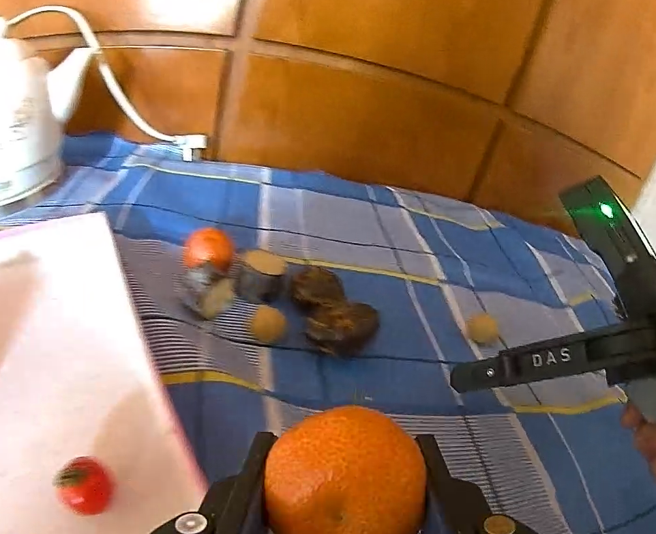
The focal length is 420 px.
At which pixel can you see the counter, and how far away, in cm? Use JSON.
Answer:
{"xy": [483, 459], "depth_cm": 22.6}

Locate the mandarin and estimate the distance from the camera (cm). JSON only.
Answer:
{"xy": [345, 487], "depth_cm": 8.3}

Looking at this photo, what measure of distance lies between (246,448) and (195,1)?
1.627 ft

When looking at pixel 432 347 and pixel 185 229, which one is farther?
pixel 185 229

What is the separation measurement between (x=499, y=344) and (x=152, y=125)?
48.8 cm

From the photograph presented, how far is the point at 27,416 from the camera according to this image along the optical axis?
0.560 feet

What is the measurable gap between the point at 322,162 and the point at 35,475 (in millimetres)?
508

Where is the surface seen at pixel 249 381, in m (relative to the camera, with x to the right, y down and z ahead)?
(-0.046, 0.065, 0.231)

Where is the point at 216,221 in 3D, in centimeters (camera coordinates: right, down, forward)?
(-10.5, -4.5, 38.7)

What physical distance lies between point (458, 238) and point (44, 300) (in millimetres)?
437

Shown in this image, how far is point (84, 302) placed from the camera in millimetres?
250

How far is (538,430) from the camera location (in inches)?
10.06

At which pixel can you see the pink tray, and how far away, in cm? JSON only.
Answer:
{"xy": [26, 350], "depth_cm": 20.5}

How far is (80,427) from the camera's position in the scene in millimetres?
176

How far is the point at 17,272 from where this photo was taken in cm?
25.9

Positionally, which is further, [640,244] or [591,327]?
[591,327]

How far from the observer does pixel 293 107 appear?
525mm

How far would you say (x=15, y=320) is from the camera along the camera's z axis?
22.1 cm

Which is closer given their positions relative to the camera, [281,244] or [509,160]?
[281,244]

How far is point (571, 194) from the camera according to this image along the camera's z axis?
0.188m
